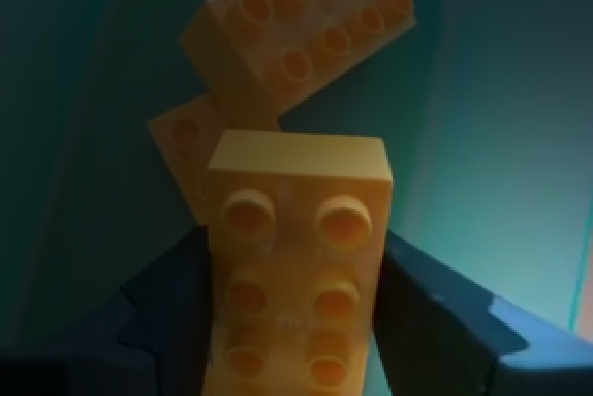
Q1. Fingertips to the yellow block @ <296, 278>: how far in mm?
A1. 19

